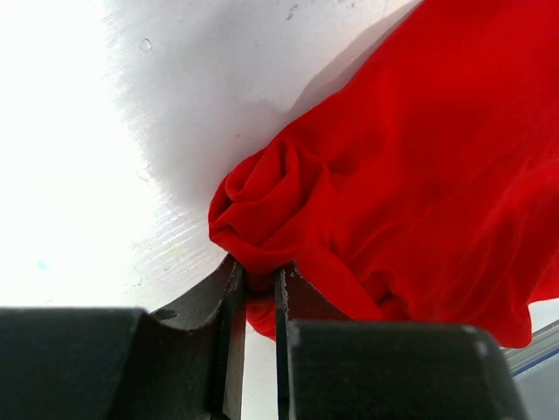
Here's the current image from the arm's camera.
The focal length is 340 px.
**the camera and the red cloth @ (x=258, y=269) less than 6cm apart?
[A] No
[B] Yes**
[A] No

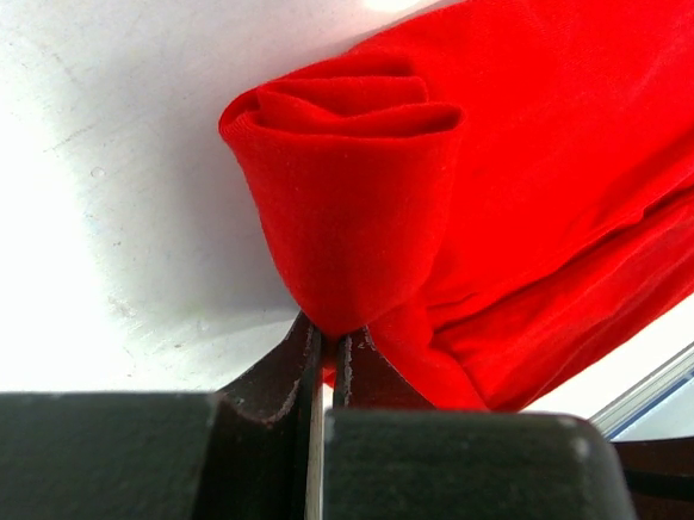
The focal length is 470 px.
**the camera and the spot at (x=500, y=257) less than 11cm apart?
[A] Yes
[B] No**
[B] No

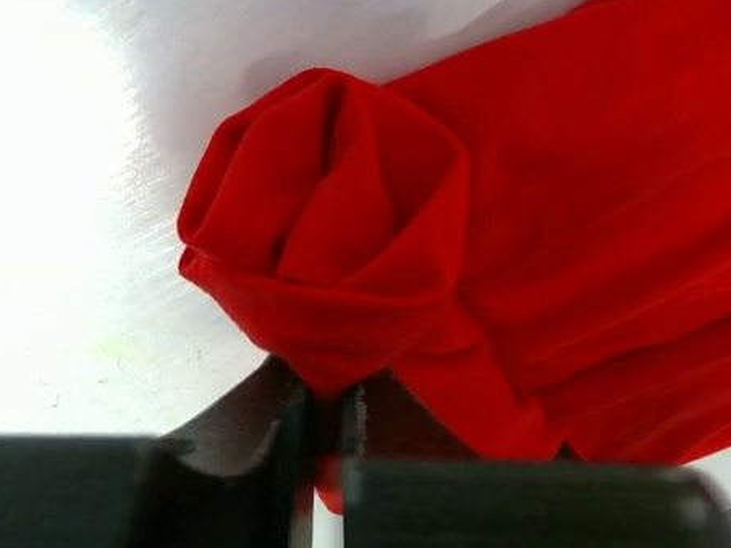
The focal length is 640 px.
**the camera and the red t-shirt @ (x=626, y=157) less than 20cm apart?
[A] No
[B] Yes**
[B] Yes

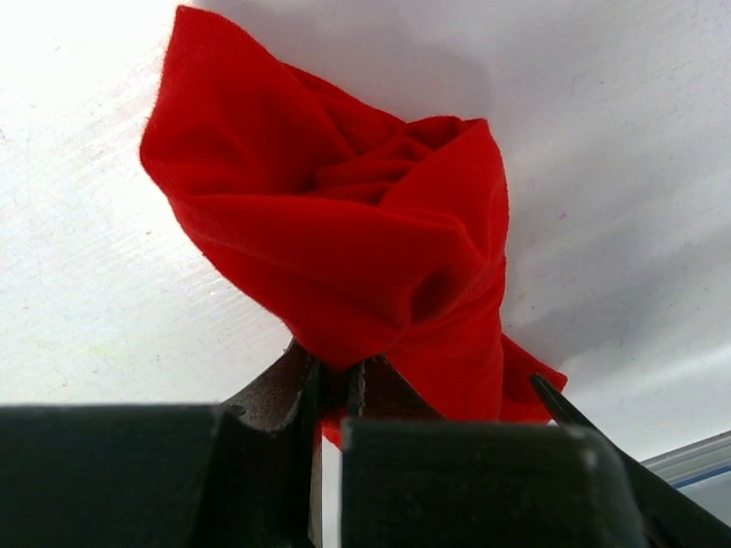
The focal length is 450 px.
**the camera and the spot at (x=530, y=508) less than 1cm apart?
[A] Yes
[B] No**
[B] No

